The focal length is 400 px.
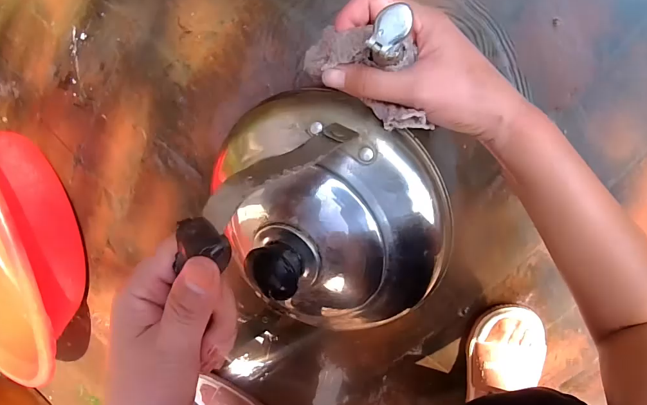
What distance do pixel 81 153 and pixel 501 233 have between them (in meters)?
0.638

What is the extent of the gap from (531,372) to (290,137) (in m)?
0.471

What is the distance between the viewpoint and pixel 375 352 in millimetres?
554

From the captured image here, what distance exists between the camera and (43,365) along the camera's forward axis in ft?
1.604

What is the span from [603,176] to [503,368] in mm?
285

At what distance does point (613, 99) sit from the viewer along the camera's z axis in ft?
1.192

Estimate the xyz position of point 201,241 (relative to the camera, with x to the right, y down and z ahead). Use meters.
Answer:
(-0.054, 0.016, 0.168)

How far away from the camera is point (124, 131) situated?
1.732 ft

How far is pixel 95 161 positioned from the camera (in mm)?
558

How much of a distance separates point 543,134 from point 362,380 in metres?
0.497

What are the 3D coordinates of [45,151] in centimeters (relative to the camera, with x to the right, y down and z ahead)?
(-49.6, -10.8, 57.4)

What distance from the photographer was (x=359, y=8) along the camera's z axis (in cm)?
21.9

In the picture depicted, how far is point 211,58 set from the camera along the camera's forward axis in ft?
1.513

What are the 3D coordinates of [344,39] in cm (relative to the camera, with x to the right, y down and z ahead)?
(1.1, -9.6, 21.9)

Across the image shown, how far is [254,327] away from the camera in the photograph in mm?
296

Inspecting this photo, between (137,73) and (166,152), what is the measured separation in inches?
4.83

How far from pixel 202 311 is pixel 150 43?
0.448m

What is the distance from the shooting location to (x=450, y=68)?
0.213 metres
